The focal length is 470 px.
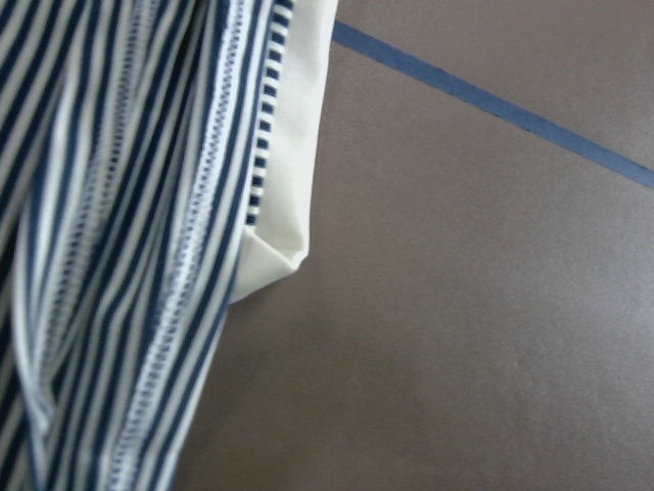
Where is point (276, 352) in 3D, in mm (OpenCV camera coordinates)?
(-18, 38, 166)

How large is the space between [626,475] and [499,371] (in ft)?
0.270

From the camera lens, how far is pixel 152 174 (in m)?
0.149

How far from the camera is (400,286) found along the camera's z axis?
187mm

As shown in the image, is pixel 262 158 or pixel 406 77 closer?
pixel 262 158

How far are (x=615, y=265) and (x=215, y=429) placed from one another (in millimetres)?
199

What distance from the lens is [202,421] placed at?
15.3 cm

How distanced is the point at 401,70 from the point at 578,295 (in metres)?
0.131

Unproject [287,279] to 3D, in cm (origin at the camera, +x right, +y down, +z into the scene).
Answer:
(-1.5, 1.3, 17.2)

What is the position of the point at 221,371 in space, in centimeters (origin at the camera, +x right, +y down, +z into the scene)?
(-3.6, 4.3, 15.8)

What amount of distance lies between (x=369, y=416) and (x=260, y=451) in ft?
0.136

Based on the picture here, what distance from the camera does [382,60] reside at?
202 mm

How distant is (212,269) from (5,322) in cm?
5.9

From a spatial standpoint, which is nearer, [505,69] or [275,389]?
[275,389]

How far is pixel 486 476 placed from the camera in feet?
0.612

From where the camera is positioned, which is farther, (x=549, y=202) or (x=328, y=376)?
(x=549, y=202)

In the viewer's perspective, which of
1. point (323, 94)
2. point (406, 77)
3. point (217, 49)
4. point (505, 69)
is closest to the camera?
point (217, 49)

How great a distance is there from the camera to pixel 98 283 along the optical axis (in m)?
0.140

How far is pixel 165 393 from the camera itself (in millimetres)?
139

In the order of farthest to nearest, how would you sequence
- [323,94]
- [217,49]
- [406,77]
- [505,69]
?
[505,69]
[406,77]
[323,94]
[217,49]

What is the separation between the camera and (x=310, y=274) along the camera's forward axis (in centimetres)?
17.5

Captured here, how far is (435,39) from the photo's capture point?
0.704 ft

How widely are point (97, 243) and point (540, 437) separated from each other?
18.7cm
